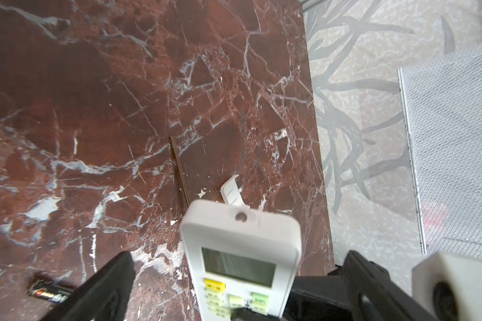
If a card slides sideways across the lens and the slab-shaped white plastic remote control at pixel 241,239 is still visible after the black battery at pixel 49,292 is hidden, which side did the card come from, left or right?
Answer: Left
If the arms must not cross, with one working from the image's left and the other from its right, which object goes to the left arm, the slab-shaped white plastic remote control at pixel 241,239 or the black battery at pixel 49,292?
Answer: The black battery
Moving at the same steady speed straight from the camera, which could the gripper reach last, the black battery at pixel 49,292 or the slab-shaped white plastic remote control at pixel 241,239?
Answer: The black battery
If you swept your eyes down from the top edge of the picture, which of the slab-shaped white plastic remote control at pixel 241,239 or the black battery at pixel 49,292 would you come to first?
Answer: The slab-shaped white plastic remote control
